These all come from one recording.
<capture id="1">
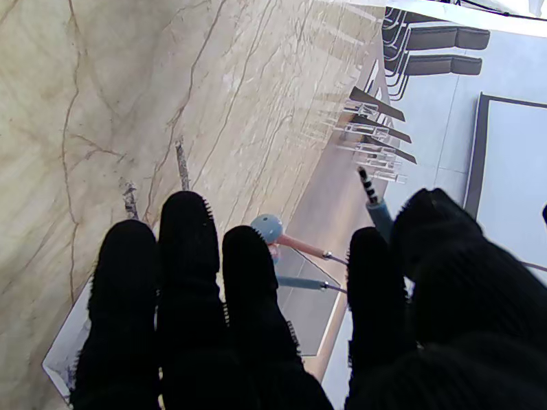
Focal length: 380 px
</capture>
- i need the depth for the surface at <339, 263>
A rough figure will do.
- about 0.63 m
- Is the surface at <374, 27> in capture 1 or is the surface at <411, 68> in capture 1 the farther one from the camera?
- the surface at <411, 68> in capture 1
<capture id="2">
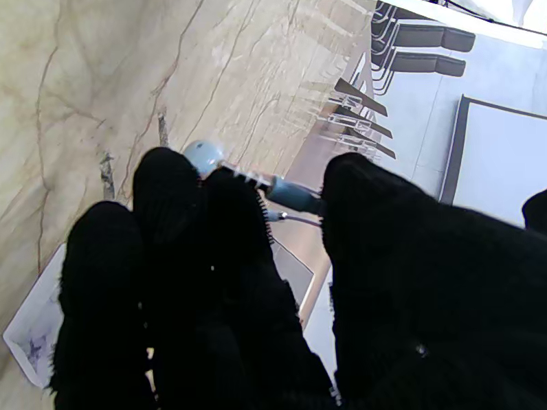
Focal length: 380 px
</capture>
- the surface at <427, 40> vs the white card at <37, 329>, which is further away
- the surface at <427, 40>
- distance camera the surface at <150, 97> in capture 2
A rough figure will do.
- about 0.23 m
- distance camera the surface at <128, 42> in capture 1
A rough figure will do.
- about 0.19 m
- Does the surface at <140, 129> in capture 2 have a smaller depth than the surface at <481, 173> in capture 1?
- yes
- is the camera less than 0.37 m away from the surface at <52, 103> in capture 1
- yes
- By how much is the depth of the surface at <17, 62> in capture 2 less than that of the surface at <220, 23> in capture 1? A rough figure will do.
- 0.12 m
